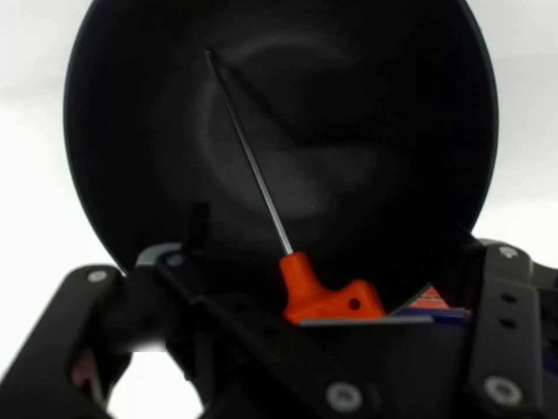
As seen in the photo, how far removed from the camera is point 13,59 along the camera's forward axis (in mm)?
244

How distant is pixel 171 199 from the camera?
226 millimetres

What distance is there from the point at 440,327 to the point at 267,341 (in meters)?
0.04

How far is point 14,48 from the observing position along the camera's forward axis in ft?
0.79

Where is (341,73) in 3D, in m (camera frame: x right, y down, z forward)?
(0.030, -0.066, 0.210)

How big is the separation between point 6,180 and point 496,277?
27.8cm

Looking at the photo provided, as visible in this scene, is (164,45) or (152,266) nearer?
(152,266)

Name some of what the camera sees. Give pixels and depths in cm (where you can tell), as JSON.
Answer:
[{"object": "thin metal shaft", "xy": [252, 162]}, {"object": "black bowl", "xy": [399, 105], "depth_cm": 20.1}]

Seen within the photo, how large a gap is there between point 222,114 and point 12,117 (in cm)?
13.6

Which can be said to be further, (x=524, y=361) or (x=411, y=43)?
(x=411, y=43)

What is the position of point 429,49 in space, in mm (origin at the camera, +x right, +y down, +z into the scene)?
(61, -66, 179)

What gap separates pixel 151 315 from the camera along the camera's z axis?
0.10m

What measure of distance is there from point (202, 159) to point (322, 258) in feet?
0.28

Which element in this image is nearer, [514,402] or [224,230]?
[514,402]

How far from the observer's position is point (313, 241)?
0.23 m

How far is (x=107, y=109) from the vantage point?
0.659 feet

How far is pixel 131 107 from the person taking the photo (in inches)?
8.24

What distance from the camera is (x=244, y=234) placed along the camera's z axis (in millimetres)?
233
